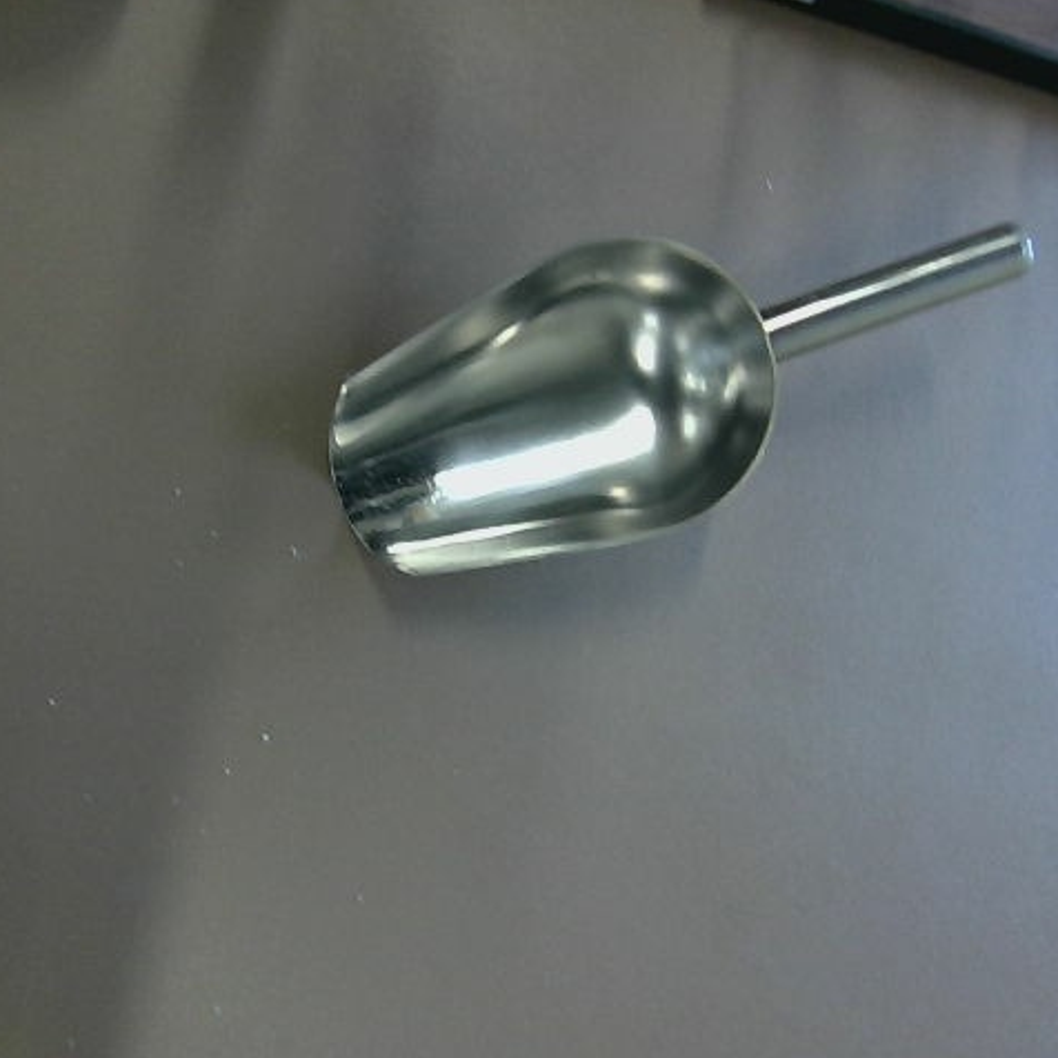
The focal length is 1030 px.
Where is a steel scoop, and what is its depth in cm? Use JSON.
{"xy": [576, 414], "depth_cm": 34.7}
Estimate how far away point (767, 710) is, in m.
0.368
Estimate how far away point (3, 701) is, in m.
0.336
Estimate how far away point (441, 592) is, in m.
0.358
